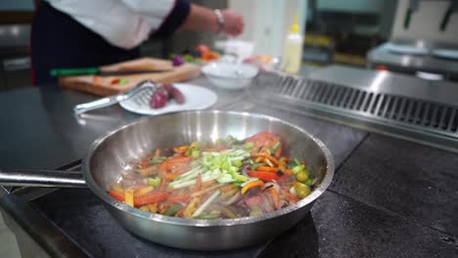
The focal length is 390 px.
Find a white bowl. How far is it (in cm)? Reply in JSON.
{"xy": [230, 74], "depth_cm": 118.6}
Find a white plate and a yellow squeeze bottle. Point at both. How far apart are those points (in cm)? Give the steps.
White plate: pixel (172, 107), depth: about 100.7 cm
Yellow squeeze bottle: pixel (293, 49), depth: about 134.1 cm
Gap in the image plane: about 42.2 cm
Depth gap = 134.1 - 100.7 = 33.4 cm
Total distance = sqrt(gap in the image plane^2 + depth gap^2) = sqrt(42.2^2 + 33.4^2) = 53.8 cm
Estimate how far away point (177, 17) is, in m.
1.238
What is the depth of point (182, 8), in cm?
122.8
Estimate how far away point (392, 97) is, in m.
0.995
